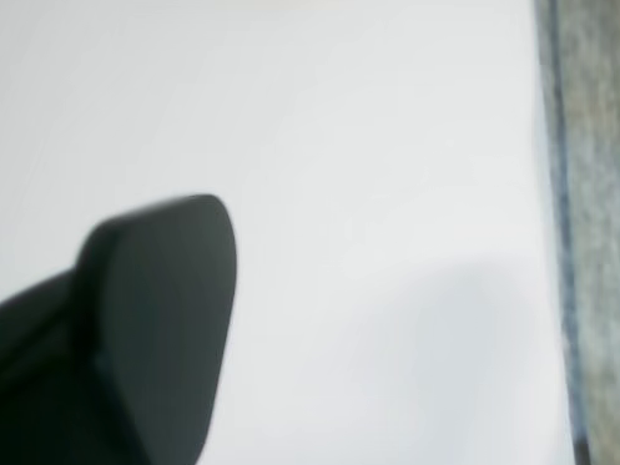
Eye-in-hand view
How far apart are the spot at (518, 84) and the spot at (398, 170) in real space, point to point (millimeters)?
36 millimetres
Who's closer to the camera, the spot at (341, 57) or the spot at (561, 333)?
The spot at (561, 333)
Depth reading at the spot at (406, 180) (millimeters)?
169 millimetres
